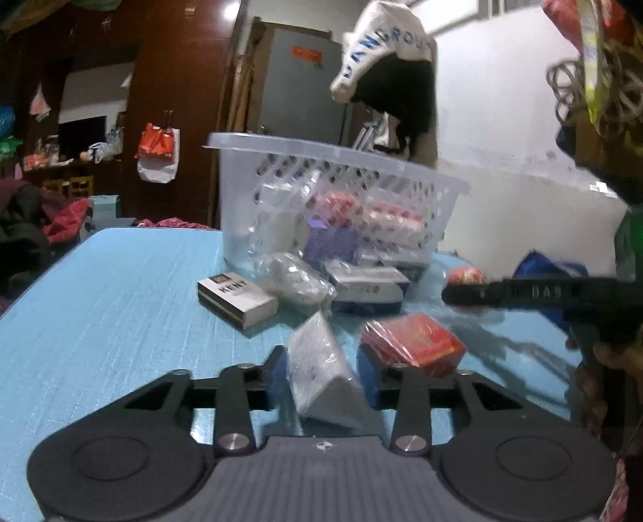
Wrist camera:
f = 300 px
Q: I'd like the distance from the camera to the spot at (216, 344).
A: The camera is 18.4 centimeters from the spot at (216, 344).
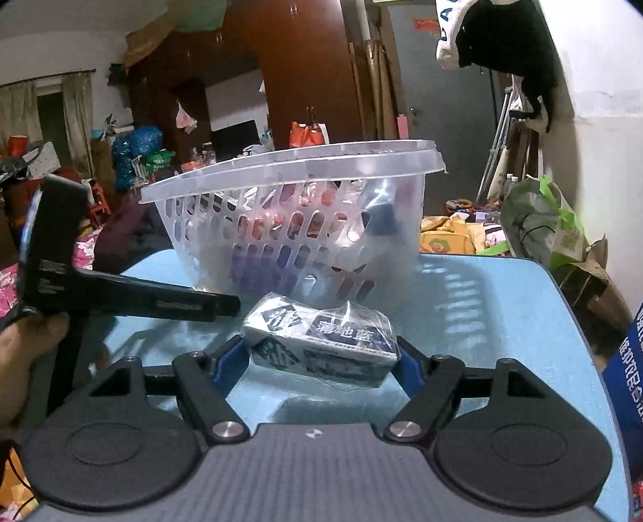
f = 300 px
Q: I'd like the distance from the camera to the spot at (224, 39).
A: The camera is 214.7 centimeters from the spot at (224, 39).
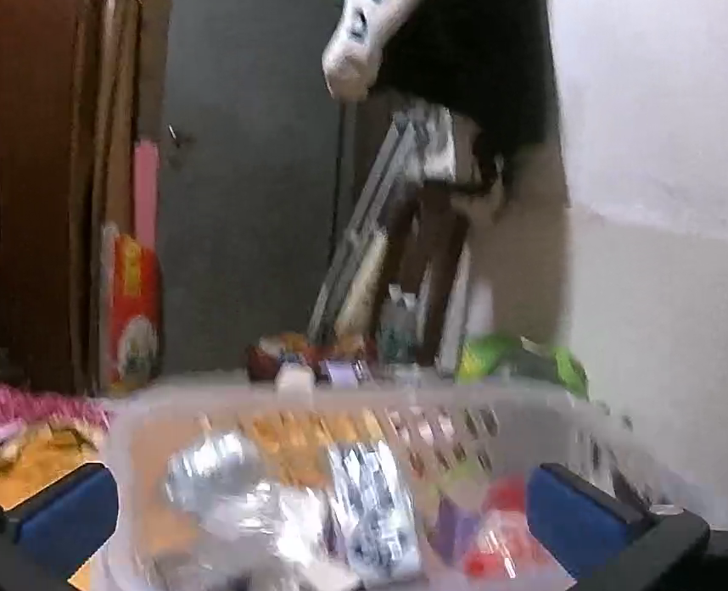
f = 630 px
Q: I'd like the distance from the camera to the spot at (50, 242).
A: The camera is 208.1 centimeters from the spot at (50, 242).
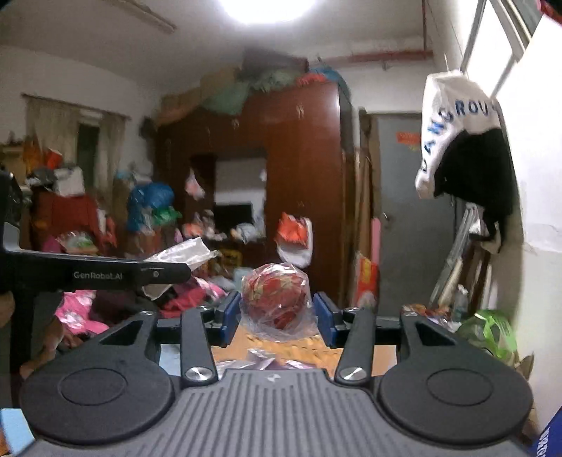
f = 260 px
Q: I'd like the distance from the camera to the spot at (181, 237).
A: The camera is 314.8 centimeters from the spot at (181, 237).
